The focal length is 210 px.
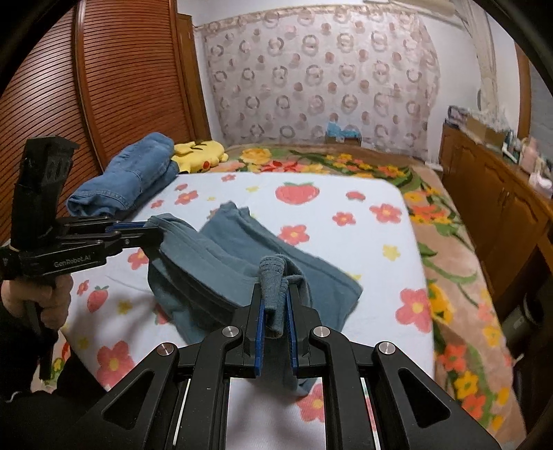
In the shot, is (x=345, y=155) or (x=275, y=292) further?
(x=345, y=155)

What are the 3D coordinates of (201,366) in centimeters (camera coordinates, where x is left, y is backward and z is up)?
(2.4, -6.1, -4.0)

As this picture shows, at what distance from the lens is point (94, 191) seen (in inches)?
12.43

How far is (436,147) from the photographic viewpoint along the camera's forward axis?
1.556 m

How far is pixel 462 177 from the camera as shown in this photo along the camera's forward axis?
116.8cm

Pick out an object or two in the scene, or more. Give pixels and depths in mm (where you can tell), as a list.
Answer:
- yellow plush toy (198, 154): 1079 mm
- pants (242, 263)
- flowered blanket (449, 277): 466 mm

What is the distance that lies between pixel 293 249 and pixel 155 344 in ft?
0.648

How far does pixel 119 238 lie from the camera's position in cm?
17.5

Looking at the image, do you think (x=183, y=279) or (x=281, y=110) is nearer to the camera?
(x=183, y=279)

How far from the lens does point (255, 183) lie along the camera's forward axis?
465 millimetres

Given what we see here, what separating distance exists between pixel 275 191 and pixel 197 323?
11.53 inches

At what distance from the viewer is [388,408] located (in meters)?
0.047

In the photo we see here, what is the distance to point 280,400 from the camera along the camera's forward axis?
0.154m

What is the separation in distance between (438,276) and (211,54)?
2617 millimetres

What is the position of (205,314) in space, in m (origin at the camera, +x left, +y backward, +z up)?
(0.068, -0.201, -0.070)

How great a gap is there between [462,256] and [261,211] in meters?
0.623

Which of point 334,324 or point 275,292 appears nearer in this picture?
point 275,292

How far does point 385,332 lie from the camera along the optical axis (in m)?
0.190
